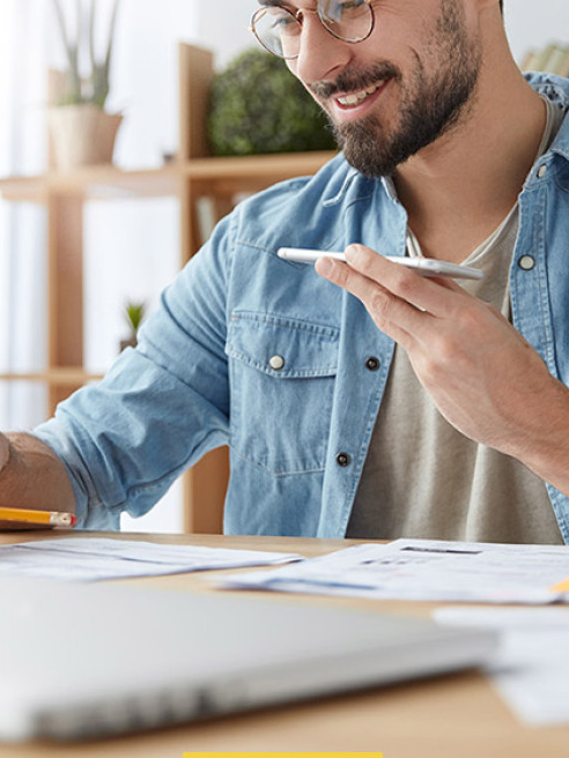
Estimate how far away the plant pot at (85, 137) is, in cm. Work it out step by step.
Edges: (47, 119), (122, 119)
Actual span ≈ 17.8 cm
Span in the image = 122 - 47 = 75 px
Focal length ≈ 1210 px
Distance from the camera = focal length · actual span / span in the image = 1210 · 17.8 / 75 = 287.2 cm
